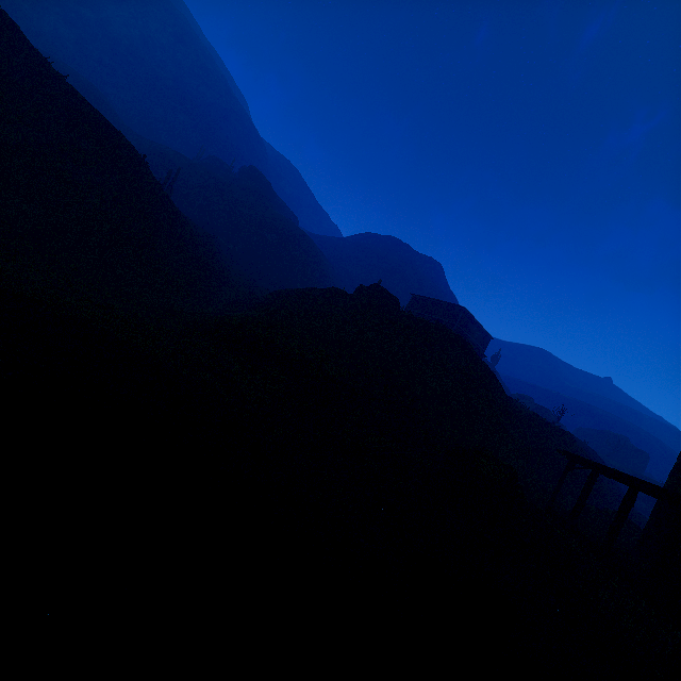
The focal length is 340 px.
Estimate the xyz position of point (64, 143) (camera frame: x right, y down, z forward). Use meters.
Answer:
(-16.59, -11.86, 20.45)

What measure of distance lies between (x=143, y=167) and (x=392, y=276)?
2336 inches

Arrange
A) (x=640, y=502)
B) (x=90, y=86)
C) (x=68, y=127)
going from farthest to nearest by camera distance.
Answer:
(x=90, y=86) → (x=640, y=502) → (x=68, y=127)

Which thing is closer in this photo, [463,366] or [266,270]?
[463,366]

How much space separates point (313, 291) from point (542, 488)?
22.9 m

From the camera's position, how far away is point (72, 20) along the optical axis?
214 feet

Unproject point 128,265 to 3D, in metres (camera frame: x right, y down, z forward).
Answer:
(-13.51, -4.77, 21.67)

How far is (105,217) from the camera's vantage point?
21172 millimetres

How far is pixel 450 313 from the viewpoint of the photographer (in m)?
41.8

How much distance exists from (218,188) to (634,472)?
7836 centimetres

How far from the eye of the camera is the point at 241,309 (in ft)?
97.5

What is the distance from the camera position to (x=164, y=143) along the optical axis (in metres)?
69.9

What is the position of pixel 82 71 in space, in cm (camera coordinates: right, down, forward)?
(-4807, -5006, 6344)

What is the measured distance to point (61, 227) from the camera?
1891cm

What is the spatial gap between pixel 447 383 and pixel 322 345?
8.68 meters

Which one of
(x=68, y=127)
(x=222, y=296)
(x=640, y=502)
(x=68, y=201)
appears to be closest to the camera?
(x=68, y=201)

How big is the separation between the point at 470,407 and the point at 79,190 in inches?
1082

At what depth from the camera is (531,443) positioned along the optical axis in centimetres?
2506

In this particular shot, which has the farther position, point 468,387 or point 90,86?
point 90,86

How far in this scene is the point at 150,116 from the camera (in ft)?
229

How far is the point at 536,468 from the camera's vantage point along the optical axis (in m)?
24.1

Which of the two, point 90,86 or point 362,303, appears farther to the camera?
point 90,86

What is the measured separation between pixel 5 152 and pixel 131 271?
8.06 metres
